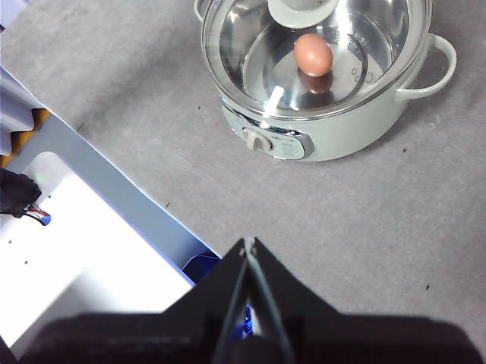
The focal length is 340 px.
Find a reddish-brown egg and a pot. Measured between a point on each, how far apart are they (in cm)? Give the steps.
Reddish-brown egg: at (313, 53), depth ≈ 42.2 cm
Pot: at (334, 133), depth ≈ 36.2 cm
Difference in the image plane ≈ 10.7 cm
Depth difference = 42.2 - 36.2 = 6.0 cm
Total distance = √(difference in the image plane² + depth difference²) = √(10.7² + 6.0²) = 12.3 cm
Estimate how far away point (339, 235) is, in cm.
42.7
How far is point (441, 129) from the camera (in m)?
0.437
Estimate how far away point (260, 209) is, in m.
0.462
